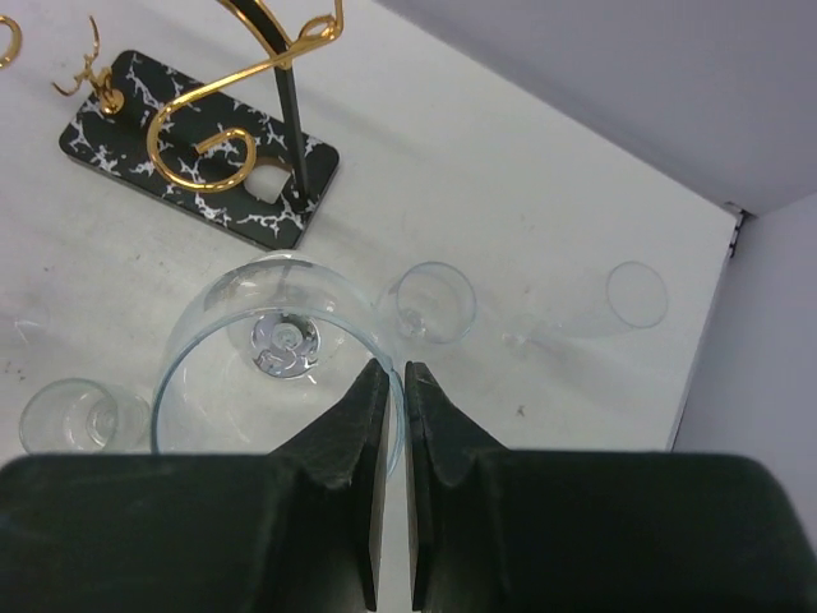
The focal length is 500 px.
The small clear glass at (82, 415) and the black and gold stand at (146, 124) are 31.5 centimetres apart.
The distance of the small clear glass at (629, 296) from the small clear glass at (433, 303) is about 15.7 centimetres.
